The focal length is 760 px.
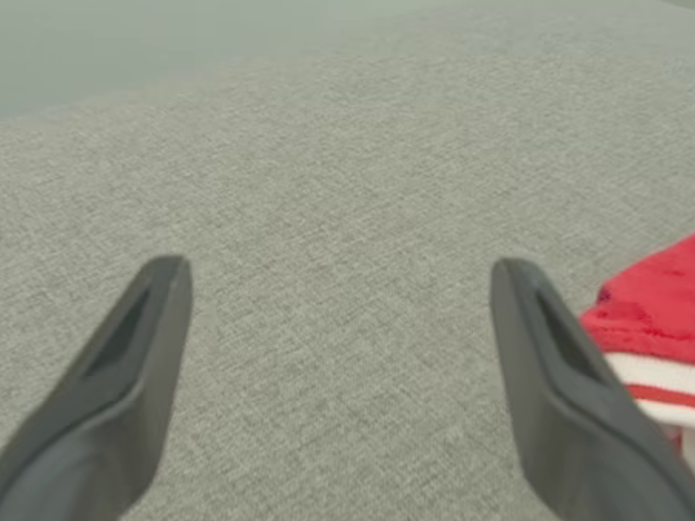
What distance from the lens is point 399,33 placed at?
15.12 inches

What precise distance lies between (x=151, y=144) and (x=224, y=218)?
0.057 metres

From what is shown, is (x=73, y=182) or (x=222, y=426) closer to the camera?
(x=222, y=426)

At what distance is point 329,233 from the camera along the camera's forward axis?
0.794 ft

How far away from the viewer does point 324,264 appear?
22.8cm

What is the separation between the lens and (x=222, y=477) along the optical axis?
165 millimetres

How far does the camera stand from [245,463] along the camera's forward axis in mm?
169

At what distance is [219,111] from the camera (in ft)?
0.993

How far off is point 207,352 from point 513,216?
0.393 ft

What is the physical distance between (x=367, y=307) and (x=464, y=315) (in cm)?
2.8

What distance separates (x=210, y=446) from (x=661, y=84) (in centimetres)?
28.1

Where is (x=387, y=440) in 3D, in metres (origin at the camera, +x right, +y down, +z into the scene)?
(0.009, 0.042, 0.180)

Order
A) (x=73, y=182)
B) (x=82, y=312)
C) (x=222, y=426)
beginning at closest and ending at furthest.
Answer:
1. (x=222, y=426)
2. (x=82, y=312)
3. (x=73, y=182)

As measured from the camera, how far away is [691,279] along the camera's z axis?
0.208 meters

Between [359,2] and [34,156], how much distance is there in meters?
0.559

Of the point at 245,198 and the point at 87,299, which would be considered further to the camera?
the point at 245,198

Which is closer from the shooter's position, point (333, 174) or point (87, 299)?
point (87, 299)

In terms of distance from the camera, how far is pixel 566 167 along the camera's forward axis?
0.288 metres

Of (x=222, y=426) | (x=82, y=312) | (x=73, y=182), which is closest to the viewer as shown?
(x=222, y=426)

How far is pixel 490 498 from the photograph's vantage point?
170 millimetres

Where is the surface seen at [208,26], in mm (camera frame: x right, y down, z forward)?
(-125, -211, 670)

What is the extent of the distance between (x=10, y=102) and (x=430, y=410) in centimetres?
52.0

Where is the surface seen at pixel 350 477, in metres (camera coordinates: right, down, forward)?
(0.001, 0.049, 0.170)
